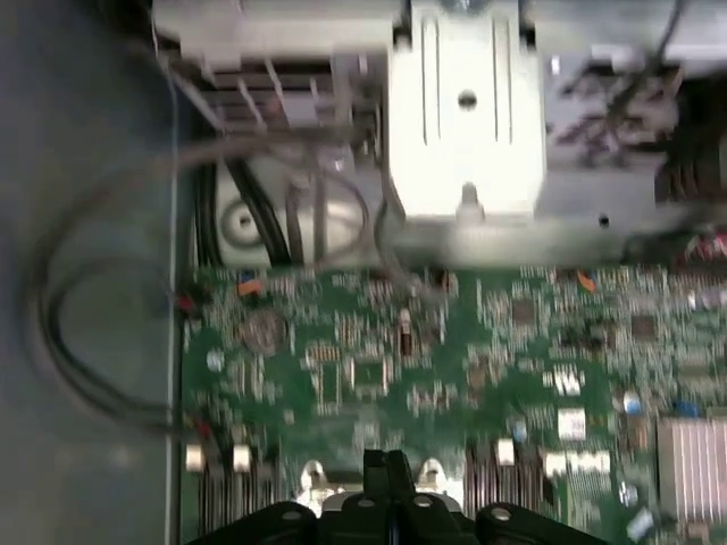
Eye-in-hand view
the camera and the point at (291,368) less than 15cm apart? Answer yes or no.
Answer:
no
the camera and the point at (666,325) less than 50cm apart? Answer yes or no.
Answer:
yes
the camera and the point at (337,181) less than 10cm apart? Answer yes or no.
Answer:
no
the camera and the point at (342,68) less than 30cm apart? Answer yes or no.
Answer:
yes
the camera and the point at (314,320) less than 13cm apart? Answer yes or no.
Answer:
no
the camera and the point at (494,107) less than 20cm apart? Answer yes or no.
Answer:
yes
